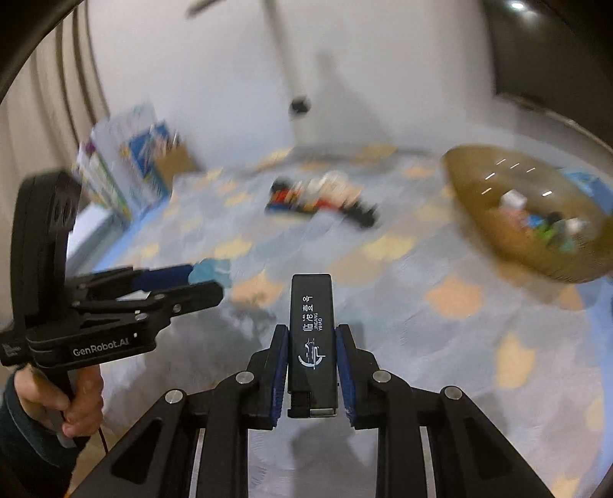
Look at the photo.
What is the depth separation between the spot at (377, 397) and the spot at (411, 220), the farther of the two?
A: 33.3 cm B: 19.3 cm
B
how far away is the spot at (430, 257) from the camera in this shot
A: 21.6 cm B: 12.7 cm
A
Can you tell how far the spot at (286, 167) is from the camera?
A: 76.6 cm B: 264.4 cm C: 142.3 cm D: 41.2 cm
D
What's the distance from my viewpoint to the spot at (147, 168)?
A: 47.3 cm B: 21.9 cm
A
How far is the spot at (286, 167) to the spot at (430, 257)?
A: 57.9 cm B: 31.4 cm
B
